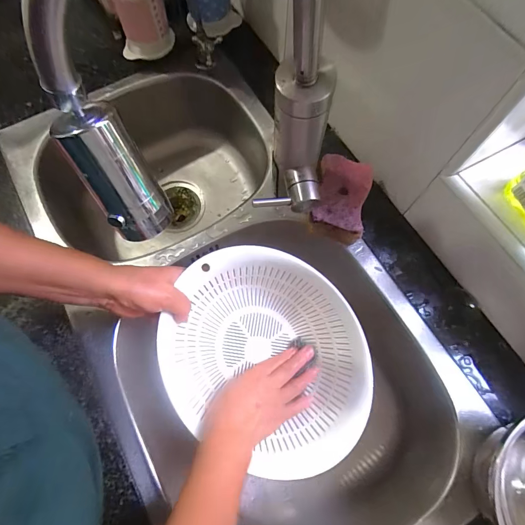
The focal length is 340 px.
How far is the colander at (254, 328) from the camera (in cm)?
44.5
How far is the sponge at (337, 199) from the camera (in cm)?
47.4
